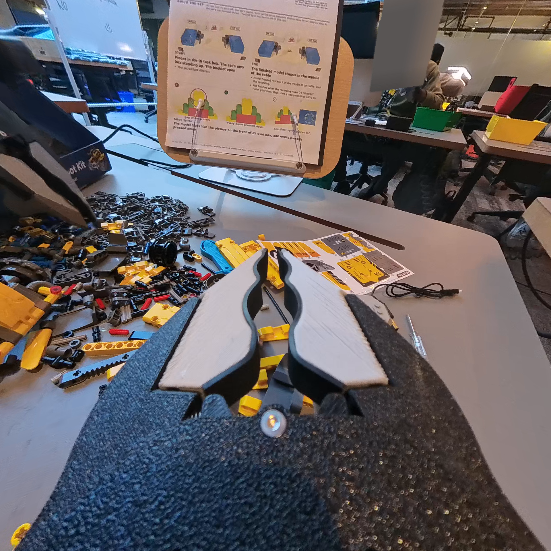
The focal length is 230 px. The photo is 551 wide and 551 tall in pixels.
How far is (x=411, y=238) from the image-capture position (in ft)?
1.34

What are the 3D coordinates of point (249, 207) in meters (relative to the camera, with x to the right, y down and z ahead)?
(-0.049, -0.129, 0.439)

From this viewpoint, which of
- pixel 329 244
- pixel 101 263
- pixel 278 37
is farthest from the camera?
pixel 278 37

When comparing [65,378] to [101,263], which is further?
[101,263]

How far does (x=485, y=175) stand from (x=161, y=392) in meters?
4.14

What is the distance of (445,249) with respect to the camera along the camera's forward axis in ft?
1.28

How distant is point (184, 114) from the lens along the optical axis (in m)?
0.42

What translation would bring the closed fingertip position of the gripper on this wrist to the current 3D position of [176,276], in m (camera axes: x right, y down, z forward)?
(-0.114, 0.016, 0.113)

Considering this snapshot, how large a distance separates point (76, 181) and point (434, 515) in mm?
569

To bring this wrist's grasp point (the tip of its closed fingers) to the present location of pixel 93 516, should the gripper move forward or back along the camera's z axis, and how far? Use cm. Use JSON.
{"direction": "back", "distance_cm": 11.4}

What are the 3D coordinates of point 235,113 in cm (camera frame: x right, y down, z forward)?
(-7.2, -29.4, 41.8)

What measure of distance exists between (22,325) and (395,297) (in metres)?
0.36

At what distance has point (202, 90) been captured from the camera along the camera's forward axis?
0.41 metres

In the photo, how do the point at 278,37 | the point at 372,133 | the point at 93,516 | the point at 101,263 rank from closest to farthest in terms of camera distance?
1. the point at 93,516
2. the point at 101,263
3. the point at 278,37
4. the point at 372,133

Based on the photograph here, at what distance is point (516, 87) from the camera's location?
2603mm

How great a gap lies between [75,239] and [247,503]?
1.246ft

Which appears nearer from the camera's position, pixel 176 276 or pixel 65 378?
pixel 65 378

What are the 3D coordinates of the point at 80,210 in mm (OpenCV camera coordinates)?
(-261, -87, 308)

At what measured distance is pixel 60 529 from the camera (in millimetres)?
40

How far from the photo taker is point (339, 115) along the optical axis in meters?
0.42

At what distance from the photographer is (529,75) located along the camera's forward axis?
12.264ft

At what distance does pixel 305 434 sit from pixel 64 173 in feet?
1.33

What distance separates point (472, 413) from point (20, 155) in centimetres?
52.8

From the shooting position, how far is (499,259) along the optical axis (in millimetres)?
382

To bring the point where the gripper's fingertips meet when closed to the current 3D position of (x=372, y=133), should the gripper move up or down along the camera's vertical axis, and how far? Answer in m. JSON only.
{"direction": "up", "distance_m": 0.789}

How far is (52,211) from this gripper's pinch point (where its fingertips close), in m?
0.30

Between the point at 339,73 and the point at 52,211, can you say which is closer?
the point at 52,211
